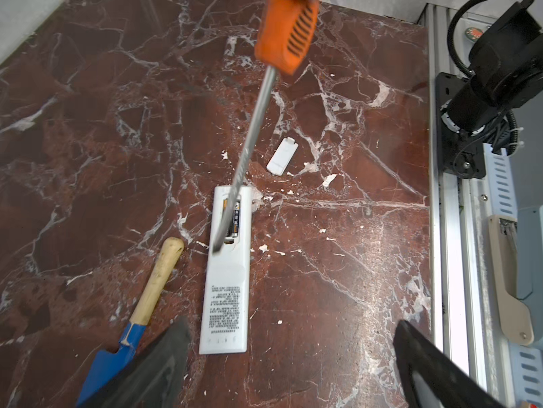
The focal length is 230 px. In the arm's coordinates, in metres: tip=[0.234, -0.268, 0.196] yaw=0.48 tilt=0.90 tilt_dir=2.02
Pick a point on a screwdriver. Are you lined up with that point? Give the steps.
Screwdriver: at (288, 20)
Where the gripper would land if lowered vertically: (281, 323)
Error right in the picture: about -0.002 m
Error up in the picture: about 0.102 m
Picture right, in the arm's axes = (cos(yaw), sin(yaw)) = (cos(0.48), sin(0.48)) = (0.887, 0.462)
Picture up, in the arm's axes = (-sin(yaw), cos(yaw)) = (-0.462, 0.887)
Move = error right * picture right + error up * picture up = -0.002 * (0.887, 0.462) + 0.102 * (-0.462, 0.887) = (-0.049, 0.090) m
New position = tip + move = (0.234, -0.268) + (-0.049, 0.090) = (0.185, -0.178) m
Distance to move = sqrt((-0.049)^2 + 0.090^2) = 0.102 m
Lined up (within 0.02 m)? 0.102 >= 0.02, so no
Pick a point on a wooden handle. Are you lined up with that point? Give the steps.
Wooden handle: at (173, 245)
Where the gripper would land if lowered vertically: (281, 323)
Error right in the picture: about -0.128 m
Error up in the picture: about 0.078 m
Picture right, in the arm's axes = (cos(yaw), sin(yaw)) = (cos(0.48), sin(0.48)) = (0.887, 0.462)
Picture up, in the arm's axes = (-sin(yaw), cos(yaw)) = (-0.462, 0.887)
Move = error right * picture right + error up * picture up = -0.128 * (0.887, 0.462) + 0.078 * (-0.462, 0.887) = (-0.150, 0.010) m
New position = tip + move = (0.234, -0.268) + (-0.150, 0.010) = (0.084, -0.258) m
Distance to move = sqrt((-0.150)^2 + 0.010^2) = 0.150 m
Lined up (within 0.02 m)? 0.150 >= 0.02, so no
